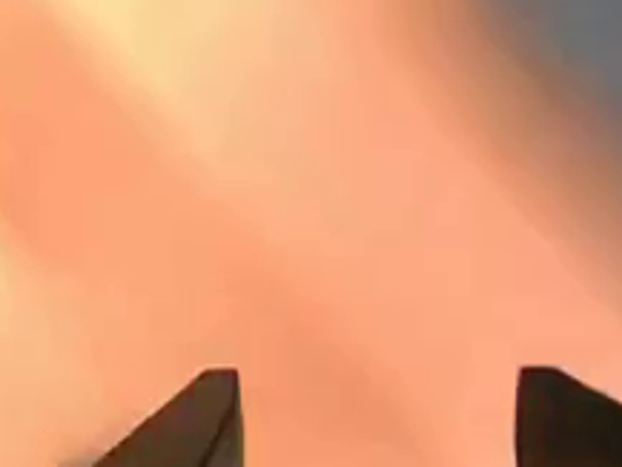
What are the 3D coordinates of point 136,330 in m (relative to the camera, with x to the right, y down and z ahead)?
(-0.042, 0.024, 0.223)

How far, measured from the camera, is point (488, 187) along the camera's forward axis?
0.224 m

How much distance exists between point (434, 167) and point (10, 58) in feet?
0.352

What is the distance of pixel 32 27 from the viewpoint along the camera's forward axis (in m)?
0.229

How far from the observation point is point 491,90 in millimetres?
226

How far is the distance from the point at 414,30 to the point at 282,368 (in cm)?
8.7

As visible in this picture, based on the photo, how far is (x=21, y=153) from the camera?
227mm

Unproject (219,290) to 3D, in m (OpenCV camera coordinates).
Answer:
(-0.022, 0.014, 0.223)

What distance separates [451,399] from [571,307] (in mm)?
36

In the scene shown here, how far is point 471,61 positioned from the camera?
22.6cm

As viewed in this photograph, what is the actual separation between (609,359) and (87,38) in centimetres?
14.8

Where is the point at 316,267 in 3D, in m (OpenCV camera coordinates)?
(0.001, 0.008, 0.223)

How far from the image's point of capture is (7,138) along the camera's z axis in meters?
0.227

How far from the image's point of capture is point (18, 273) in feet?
0.736

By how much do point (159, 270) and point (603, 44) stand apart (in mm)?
120

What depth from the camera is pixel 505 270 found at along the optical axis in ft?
0.729

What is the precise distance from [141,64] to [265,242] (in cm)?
5.3

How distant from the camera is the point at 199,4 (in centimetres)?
22.9
